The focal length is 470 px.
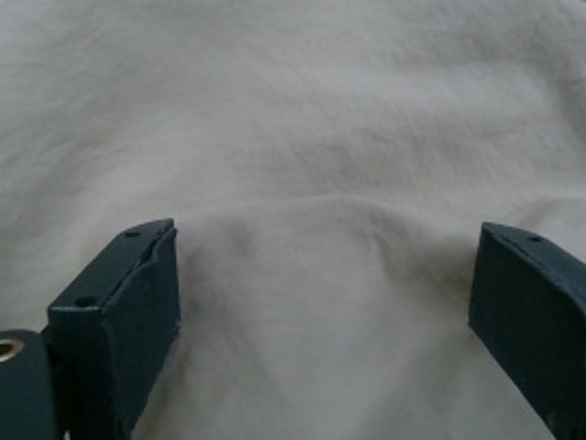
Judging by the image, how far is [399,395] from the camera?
0.095m

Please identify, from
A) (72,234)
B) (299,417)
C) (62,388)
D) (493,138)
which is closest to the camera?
(62,388)

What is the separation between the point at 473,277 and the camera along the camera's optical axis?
0.332 feet

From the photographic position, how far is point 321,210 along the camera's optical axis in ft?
0.388

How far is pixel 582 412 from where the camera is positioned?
0.230ft

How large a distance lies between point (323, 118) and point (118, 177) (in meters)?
0.058

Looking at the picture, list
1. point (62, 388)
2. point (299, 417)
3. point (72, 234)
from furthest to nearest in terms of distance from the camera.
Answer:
point (72, 234) → point (299, 417) → point (62, 388)

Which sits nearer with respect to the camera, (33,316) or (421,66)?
(33,316)

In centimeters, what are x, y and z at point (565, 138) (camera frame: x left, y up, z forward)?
(-8.0, 2.4, 14.1)

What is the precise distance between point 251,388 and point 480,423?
4.6 cm

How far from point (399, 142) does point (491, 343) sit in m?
0.060

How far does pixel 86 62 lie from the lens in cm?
14.4

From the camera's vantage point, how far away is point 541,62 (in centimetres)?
15.6

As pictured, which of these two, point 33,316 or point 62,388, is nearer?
point 62,388

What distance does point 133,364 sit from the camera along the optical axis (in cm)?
7.5

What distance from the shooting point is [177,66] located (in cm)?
15.1

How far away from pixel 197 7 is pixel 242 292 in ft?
0.354

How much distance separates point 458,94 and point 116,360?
123mm

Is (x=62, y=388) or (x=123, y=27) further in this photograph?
(x=123, y=27)

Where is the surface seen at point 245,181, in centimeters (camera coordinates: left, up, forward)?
(1.3, 1.0, 12.3)

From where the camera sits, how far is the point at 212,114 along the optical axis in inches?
5.45

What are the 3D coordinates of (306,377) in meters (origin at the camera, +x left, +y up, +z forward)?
(-0.003, -0.032, 0.094)

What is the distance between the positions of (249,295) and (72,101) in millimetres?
80
